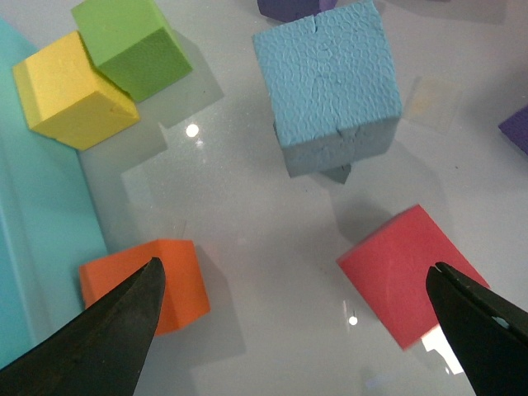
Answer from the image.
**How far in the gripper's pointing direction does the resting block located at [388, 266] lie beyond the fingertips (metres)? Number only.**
0.064

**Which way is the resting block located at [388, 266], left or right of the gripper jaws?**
right

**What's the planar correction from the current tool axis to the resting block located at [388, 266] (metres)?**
right 0.061, down 0.054

